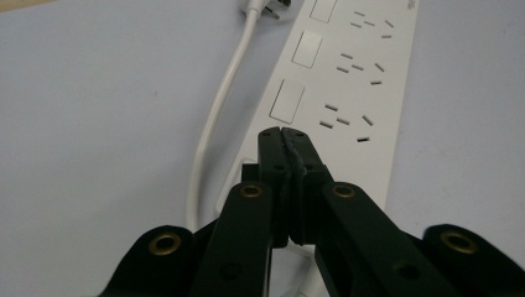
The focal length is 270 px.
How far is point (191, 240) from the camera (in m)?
0.060
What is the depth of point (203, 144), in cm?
15.2
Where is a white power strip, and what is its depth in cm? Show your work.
Pixel: (334, 94)
Endpoints: (262, 97), (399, 119)
Apparent span = sqrt((399 - 262)**2 + (119 - 97)**2) = 139 px
Physical span ~ 8.5 cm
Depth = focal length * physical span / apparent span = 270 * 8.5 / 139 = 16.5 cm
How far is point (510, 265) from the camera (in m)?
0.054
